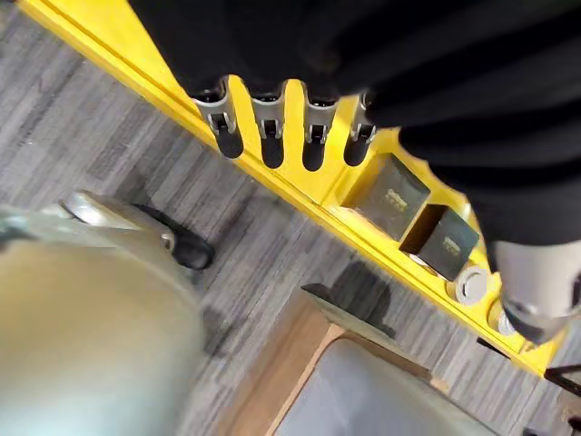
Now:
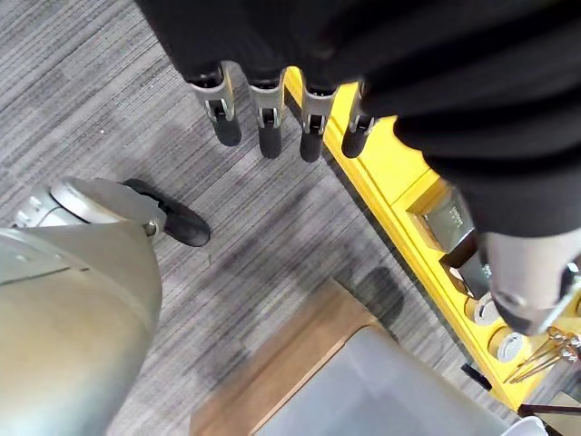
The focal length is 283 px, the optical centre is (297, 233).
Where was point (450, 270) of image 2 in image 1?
[411, 257]
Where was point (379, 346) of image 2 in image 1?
[354, 360]
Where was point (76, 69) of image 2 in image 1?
out of view
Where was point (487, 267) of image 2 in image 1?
on the gripper
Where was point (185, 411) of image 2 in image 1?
out of view
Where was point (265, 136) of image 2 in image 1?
on the gripper
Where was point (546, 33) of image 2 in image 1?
on the gripper
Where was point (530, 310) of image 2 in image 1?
on the gripper
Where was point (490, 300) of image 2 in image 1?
[468, 274]
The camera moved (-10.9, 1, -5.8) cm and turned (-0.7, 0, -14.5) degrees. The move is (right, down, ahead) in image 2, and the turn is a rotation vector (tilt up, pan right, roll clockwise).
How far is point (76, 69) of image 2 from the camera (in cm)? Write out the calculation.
Same point in image 1: out of view, so can't triangulate
Depth: about 50.2 cm
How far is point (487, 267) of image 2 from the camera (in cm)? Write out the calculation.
Same point in image 1: it moves with the camera, so can't triangulate
Depth: about 7.7 cm
